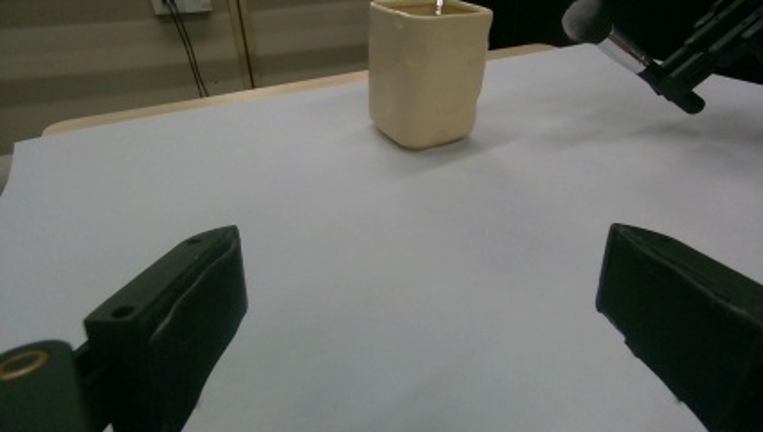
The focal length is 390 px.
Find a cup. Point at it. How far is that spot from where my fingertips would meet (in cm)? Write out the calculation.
Where the fingertips would meet: pixel (417, 238), depth ≈ 11.2 cm
Cup: pixel (429, 71), depth ≈ 29.6 cm
Ahead = object depth − fingertip depth = 29.6 − 11.2 = 18.4 cm
Right of the fingertips ≈ 2.7 cm
Down from the fingertips ≈ -11.6 cm
Straight-line distance = √(ahead² + right² + down²) = √(18.4² + 2.7² + (-11.6)²) = 21.9 cm
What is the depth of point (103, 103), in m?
1.236
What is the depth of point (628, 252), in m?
0.082
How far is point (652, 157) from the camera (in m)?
0.346
